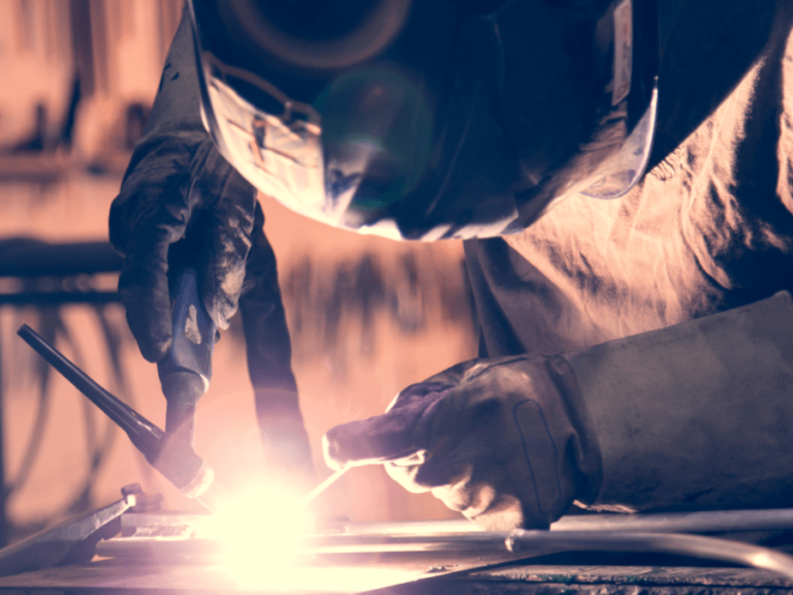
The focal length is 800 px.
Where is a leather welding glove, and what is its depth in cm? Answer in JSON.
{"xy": [620, 424], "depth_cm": 49.2}
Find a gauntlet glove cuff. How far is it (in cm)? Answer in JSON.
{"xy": [708, 414], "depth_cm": 49.2}
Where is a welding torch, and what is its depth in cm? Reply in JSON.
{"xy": [176, 380], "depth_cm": 60.9}
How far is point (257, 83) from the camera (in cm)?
39.7
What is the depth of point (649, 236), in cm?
61.8
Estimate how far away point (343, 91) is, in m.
0.387
